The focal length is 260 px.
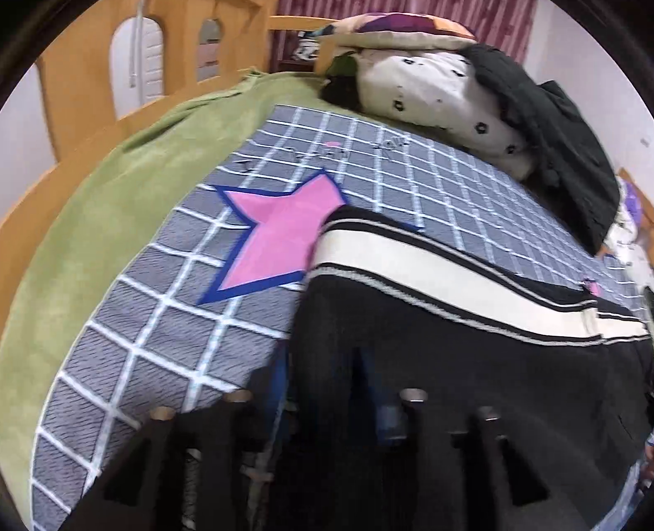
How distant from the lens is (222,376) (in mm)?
115

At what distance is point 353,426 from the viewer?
84 millimetres

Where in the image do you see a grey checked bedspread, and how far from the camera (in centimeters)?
(163, 335), 12.0 centimeters

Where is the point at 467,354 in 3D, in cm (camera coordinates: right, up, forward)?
(7.9, -4.8, 12.1)

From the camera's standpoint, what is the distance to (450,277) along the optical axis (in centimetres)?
14.4

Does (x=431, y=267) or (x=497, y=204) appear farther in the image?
(x=497, y=204)

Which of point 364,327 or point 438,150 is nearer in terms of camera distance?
point 364,327

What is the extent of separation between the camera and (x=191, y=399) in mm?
102

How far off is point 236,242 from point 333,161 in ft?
0.568

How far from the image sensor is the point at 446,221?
0.246 metres

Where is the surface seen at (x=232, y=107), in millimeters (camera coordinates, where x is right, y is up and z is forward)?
(-170, 293, 380)

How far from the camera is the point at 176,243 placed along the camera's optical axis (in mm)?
166

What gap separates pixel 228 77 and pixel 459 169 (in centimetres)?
61.5

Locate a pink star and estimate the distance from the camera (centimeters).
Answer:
(283, 231), 19.5 centimeters

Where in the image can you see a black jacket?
[557, 132]

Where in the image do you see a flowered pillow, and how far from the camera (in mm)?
[436, 95], 368 mm

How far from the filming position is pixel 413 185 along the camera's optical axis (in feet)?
0.936

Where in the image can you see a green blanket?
[100, 227]

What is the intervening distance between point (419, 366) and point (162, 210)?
0.227 metres

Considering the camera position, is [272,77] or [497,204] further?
[272,77]

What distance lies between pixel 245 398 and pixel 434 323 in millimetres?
104

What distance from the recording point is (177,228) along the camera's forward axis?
0.175m
